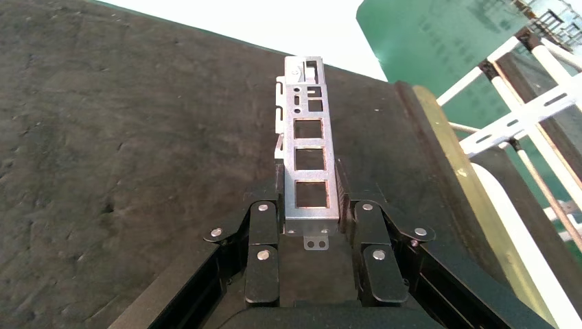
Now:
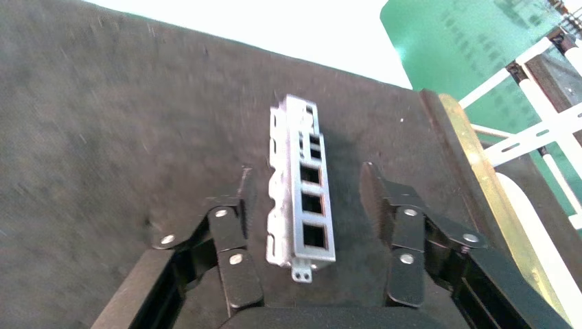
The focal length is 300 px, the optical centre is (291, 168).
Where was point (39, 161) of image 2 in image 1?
out of view
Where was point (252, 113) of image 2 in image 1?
[223, 101]
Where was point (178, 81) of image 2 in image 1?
[145, 68]
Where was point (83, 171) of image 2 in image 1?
[38, 156]
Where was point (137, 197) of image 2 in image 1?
[99, 183]
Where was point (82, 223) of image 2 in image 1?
[36, 210]
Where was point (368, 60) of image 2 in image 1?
[344, 57]
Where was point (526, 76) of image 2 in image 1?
[497, 73]
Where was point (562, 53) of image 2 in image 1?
[529, 51]
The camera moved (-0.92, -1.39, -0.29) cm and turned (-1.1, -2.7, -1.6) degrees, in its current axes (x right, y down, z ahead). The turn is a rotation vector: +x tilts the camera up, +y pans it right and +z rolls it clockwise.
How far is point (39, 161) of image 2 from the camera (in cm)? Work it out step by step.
Same point in image 1: out of view, so can't triangulate
Estimated depth: about 15.2 cm
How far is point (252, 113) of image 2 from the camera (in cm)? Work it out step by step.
Same point in image 1: (223, 101)
Lens distortion: small
Corrected for the turn = (223, 101) rotated by (1.1, 2.7, 1.6) degrees = (239, 94)
Disparity in y = 94 - 113 = -19 px
Pixels from centre = 94 - 168 = -74 px
Depth = (focal length * move down - pixels from centre * move ahead) / disparity = (300 * (-1.39) - (-74) * (-0.29)) / (-19) = (-417 - 21.46) / (-19) = -438.46 / (-19) = 23.1 cm
